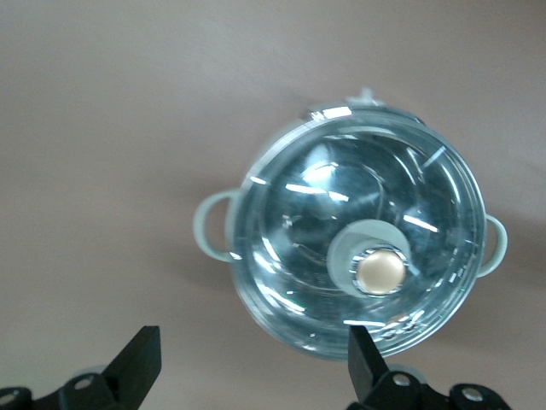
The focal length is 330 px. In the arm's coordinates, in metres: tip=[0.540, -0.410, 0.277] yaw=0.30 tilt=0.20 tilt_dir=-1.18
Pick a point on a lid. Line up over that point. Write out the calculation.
Lid: pixel (398, 245)
Where the gripper would land: (261, 225)
Error right in the image ≈ 0.110 m
Error up in the image ≈ 0.001 m
Image right, in the arm's axes = (cos(yaw), sin(yaw)) = (cos(0.30), sin(0.30)) = (0.955, 0.296)
Image up, in the arm's axes = (-sin(yaw), cos(yaw)) = (-0.296, 0.955)
Move = error right * image right + error up * image up = 0.110 * (0.955, 0.296) + 0.001 * (-0.296, 0.955) = (0.105, 0.034) m
Goal = tip + move = (0.540, -0.410) + (0.105, 0.034) = (0.645, -0.376) m
Distance to move = sqrt(0.105^2 + 0.034^2) = 0.110 m
Lined up to begin with (within 0.02 m)? 0.110 >= 0.02, so no
